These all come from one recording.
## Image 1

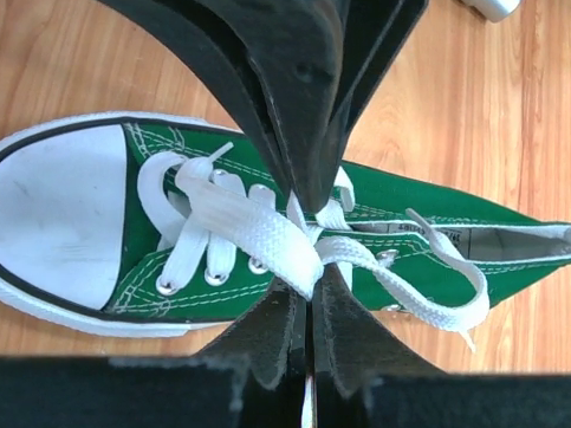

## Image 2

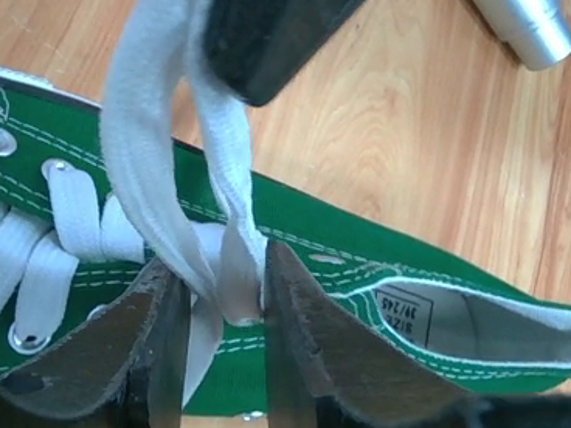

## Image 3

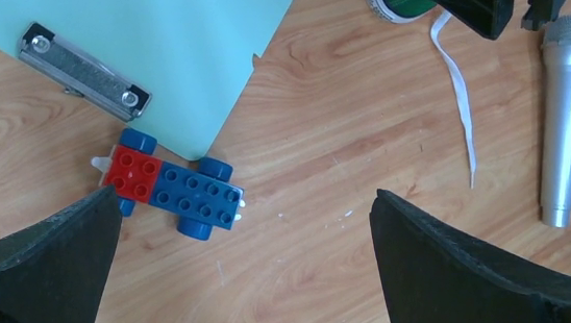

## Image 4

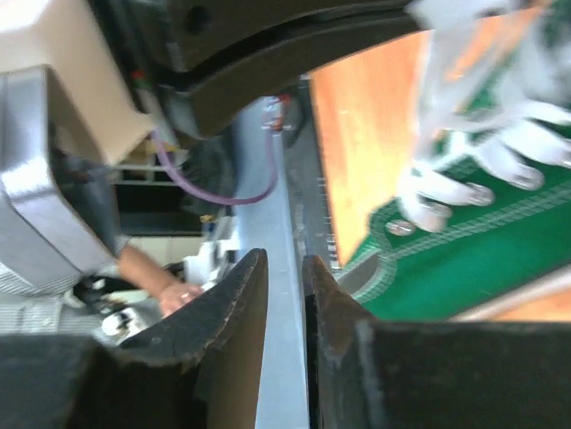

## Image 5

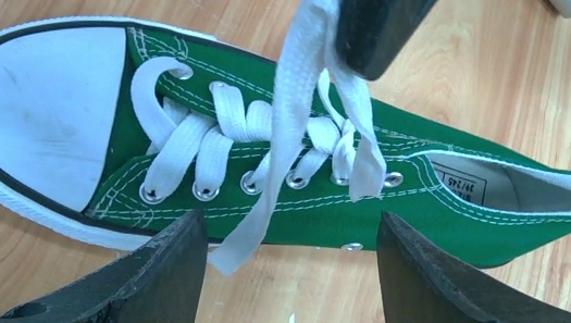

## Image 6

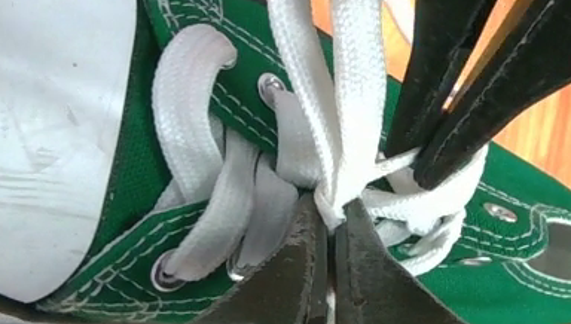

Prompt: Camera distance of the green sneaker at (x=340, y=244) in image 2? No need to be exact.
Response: 201 millimetres.

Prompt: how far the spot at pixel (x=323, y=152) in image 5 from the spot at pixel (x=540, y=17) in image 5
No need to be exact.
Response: 222 millimetres.

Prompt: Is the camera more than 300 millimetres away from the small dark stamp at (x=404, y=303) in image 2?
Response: No.

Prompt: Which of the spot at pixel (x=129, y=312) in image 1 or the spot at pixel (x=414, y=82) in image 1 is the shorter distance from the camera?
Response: The spot at pixel (x=129, y=312) in image 1.

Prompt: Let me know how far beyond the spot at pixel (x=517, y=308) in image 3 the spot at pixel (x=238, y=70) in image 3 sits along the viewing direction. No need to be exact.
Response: 301 millimetres.

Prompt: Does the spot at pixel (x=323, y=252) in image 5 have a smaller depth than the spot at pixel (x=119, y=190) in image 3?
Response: Yes.

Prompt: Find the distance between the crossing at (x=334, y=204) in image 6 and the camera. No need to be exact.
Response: 125 millimetres.

